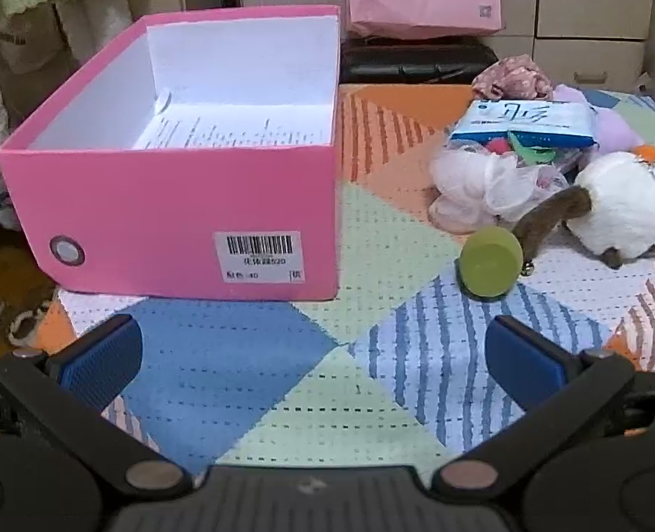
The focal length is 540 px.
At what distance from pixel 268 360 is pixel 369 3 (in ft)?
2.916

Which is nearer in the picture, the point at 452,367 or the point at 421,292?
the point at 452,367

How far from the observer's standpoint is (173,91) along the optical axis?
1.753ft

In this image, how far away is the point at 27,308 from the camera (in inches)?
46.44

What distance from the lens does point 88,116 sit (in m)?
0.385

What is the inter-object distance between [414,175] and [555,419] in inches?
14.91

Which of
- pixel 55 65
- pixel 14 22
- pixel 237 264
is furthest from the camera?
pixel 55 65

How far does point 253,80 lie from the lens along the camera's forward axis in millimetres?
522

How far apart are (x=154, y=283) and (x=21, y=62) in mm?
1277

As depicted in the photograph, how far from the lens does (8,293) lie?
4.201ft

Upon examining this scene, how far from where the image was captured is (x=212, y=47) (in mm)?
500

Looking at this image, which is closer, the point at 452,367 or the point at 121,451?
the point at 121,451

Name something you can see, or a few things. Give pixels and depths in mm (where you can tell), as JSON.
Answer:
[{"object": "patchwork table", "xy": [231, 397], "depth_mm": 296}, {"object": "green ball", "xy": [489, 264], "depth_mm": 316}, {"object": "blue-white tissue pack", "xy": [524, 121], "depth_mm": 407}, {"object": "white plush toy", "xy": [626, 210], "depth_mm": 313}, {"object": "open pink box", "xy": [188, 210], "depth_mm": 288}, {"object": "white mesh puff", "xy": [474, 182]}]

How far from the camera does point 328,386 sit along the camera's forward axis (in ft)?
0.966

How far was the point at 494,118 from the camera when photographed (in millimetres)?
418

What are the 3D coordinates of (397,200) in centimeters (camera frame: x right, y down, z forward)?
(5.5, -5.1, 41.5)

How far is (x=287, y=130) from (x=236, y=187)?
24.3cm

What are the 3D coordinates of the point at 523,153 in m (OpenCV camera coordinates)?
(0.154, -0.084, 0.394)
